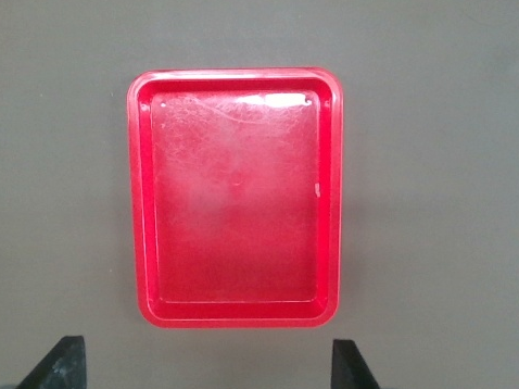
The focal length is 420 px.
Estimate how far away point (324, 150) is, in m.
0.54
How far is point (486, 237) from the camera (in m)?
0.56
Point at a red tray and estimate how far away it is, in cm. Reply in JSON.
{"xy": [236, 149], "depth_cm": 55.3}
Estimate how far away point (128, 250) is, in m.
0.58
